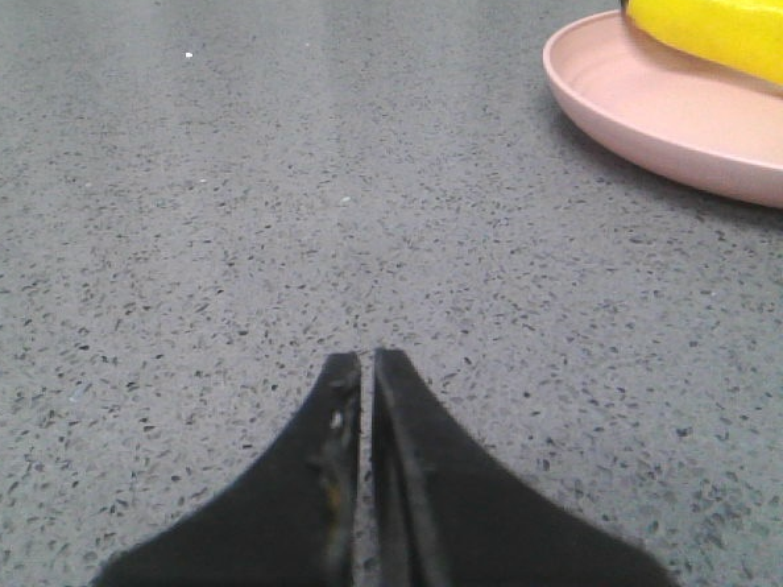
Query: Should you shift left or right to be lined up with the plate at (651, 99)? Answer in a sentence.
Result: Measured against the claw, the plate at (651, 99) lies right.
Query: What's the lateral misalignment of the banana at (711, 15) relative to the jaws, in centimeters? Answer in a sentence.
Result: The sideways correction needed to align the end effector with the banana at (711, 15) is 17.3 cm to the right.
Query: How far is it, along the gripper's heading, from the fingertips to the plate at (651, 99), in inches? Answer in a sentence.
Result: In the gripper's forward direction, the gap from the tips to the plate at (651, 99) measures 9.3 in.
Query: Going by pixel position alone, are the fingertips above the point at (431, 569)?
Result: Yes.
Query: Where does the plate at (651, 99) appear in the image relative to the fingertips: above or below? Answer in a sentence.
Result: The plate at (651, 99) appears above the fingertips in the image.
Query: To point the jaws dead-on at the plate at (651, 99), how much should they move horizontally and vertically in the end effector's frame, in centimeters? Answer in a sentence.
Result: The in-plane displacement from the gripper axis to the plate at (651, 99) amounts to 14.9 cm to the right and 2.4 cm up.
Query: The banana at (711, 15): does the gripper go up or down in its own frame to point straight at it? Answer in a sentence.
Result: For pointing at the banana at (711, 15), the required vertical shift in the tool frame is up.
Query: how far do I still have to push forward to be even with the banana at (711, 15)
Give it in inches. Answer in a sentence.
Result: Along where the gripper points, the separation between its tips and the banana at (711, 15) is 9.4 in.
